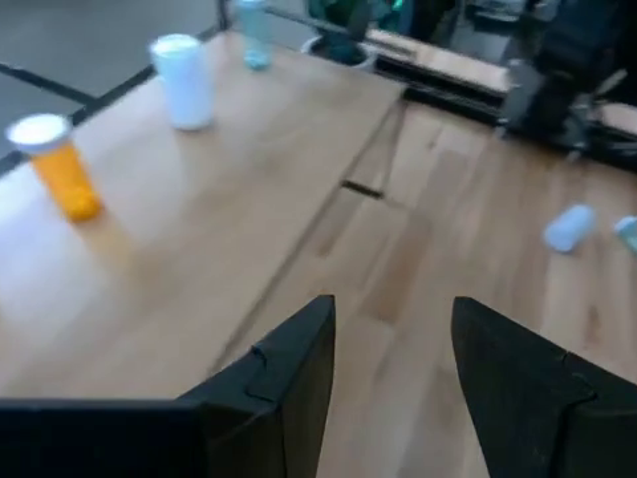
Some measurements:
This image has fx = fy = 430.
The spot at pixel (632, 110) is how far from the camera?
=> 24.2 in.
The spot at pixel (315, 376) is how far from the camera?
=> 2.9 in.
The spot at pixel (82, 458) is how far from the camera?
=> 1.4 in.
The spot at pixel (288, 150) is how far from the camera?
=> 12.9 in.
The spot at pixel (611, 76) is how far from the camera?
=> 20.4 in.
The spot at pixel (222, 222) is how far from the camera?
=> 11.0 in.
